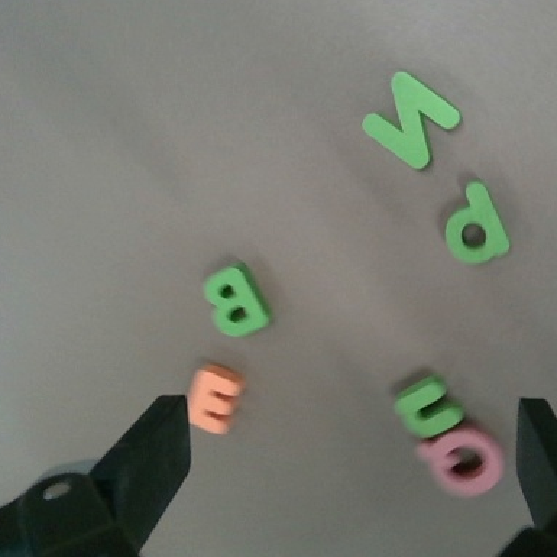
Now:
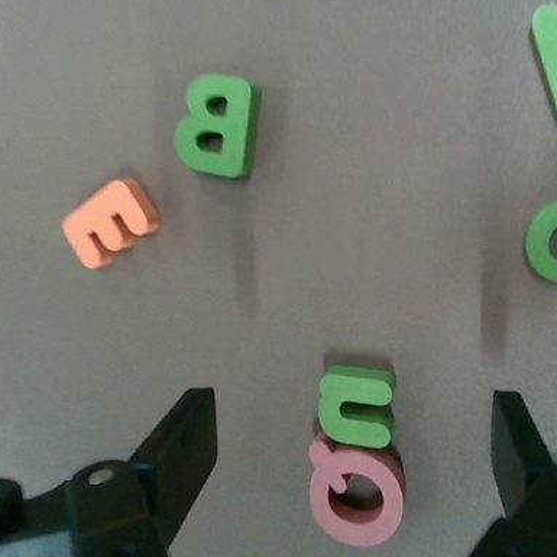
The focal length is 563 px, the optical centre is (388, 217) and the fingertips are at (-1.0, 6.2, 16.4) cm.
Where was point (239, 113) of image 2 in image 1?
[242, 287]
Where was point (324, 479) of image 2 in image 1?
[438, 465]
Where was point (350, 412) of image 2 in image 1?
[425, 414]
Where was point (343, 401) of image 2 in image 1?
[417, 410]
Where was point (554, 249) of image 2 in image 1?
[470, 244]
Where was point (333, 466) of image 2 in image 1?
[438, 453]
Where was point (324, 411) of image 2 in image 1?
[410, 424]
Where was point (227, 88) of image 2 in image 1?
[226, 277]
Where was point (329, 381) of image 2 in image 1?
[401, 404]
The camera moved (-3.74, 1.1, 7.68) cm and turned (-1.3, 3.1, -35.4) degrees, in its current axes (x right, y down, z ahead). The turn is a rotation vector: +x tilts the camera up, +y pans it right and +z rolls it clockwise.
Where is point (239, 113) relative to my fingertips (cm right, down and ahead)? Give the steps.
In image 1: (242, 287)
Lens distortion: small
Without the rotation = (242, 287) rotated by (1.3, -3.1, 35.4) degrees = (201, 168)
Shift in y = 168 - 113 = 55 px
Pixels from centre = 168 - 217 = -49 px
Depth = (focal length × move down - pixels from centre × move ahead) / shift = (563 × 1.1 - (-49) × 7.68) / 55 = (619.3 - (-376.32)) / 55 = 995.62 / 55 = 18.1 cm
Right of the camera = (x - centre x) × depth / focal length = (239 - 388) × 18.1 / 563 = -4.8 cm
Down from the camera = (y - centre y) × depth / focal length = (113 - 217) × 18.1 / 563 = -3.3 cm
Offset = (right, down, depth) - fingertips = (-4.8, -3.3, 18.1) - (-1.0, 6.2, 16.4) = (-3.8, -9.5, 1.7) cm
Between the fingers? no
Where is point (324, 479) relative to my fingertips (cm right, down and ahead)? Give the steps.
In image 1: (438, 465)
Lens distortion: small
Without the rotation = (438, 465) rotated by (1.3, -3.1, 35.4) degrees = (261, 426)
Shift in x = 261 - 324 = -63 px
Pixels from centre = 261 - 388 = -127 px
Depth = (focal length × move right - pixels from centre × move ahead) / shift = (563 × (-3.74) - (-127) × 7.68) / (-63) = (-2105.62 - (-975.36)) / (-63) = -1130.26 / (-63) = 17.9 cm
Right of the camera = (x - centre x) × depth / focal length = (324 - 388) × 17.9 / 563 = -2.0 cm
Down from the camera = (y - centre y) × depth / focal length = (479 - 217) × 17.9 / 563 = 8.3 cm
Offset = (right, down, depth) - fingertips = (-2.0, 8.3, 17.9) - (-1.0, 6.2, 16.4) = (-1.0, 2.1, 1.5) cm
Between the fingers? no
